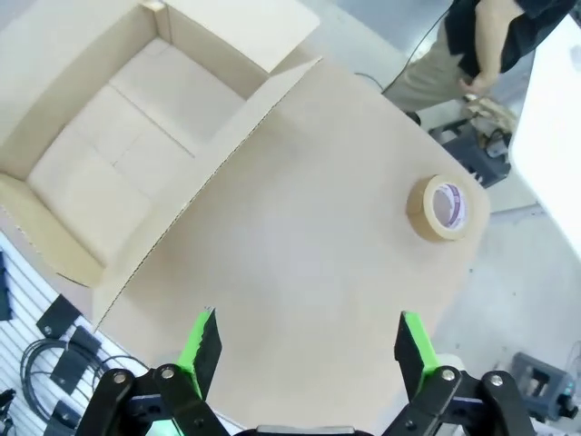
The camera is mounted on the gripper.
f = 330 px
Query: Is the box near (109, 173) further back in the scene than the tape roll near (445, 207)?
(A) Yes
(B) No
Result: B
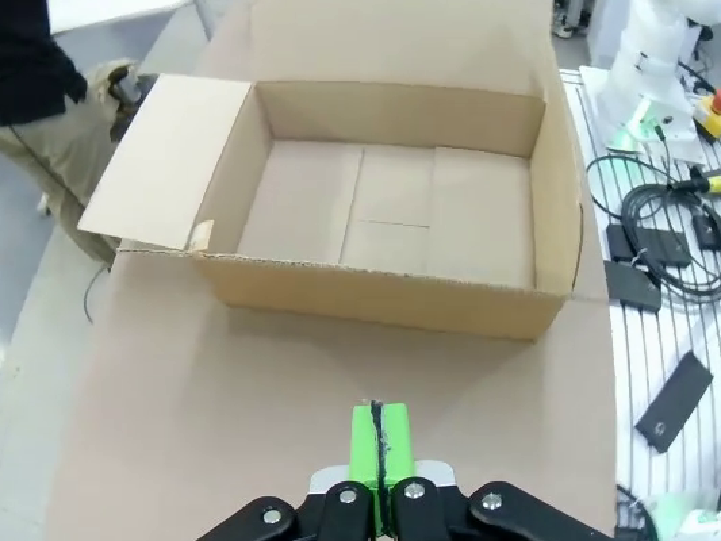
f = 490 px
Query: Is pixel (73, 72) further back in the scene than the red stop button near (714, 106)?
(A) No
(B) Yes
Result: B
